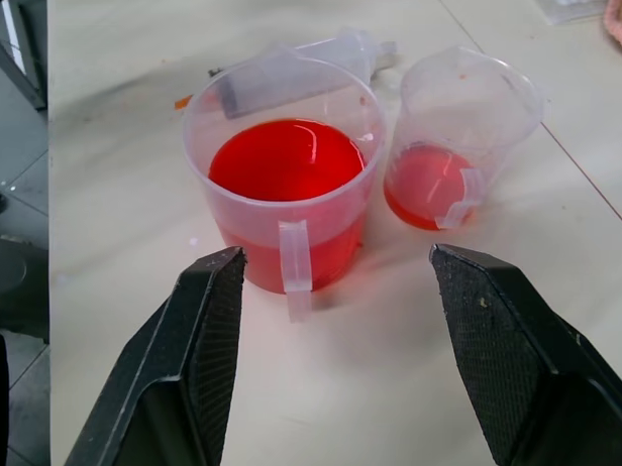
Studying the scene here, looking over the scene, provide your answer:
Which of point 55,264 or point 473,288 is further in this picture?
point 55,264

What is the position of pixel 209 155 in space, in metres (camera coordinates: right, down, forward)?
(-0.051, -0.039, 0.200)

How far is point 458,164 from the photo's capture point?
224mm

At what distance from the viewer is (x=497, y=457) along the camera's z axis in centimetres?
7.2

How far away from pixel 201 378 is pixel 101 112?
0.32 meters

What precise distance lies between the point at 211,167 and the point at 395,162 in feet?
0.38

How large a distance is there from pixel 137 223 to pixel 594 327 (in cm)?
29.4

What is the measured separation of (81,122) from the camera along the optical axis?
1.041 ft

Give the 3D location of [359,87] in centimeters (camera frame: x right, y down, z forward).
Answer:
(2.5, -7.4, 20.2)

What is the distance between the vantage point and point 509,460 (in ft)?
0.22

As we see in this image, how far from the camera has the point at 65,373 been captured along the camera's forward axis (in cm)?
22.3

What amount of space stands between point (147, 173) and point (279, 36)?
0.593ft

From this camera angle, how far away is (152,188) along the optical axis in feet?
0.93

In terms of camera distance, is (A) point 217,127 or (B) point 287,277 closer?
(B) point 287,277

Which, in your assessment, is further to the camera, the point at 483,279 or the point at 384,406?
the point at 384,406

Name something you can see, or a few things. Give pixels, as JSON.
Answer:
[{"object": "narrow handleless cup", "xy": [458, 134]}]

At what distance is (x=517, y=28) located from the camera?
39.1 cm

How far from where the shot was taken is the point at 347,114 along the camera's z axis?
8.58 inches
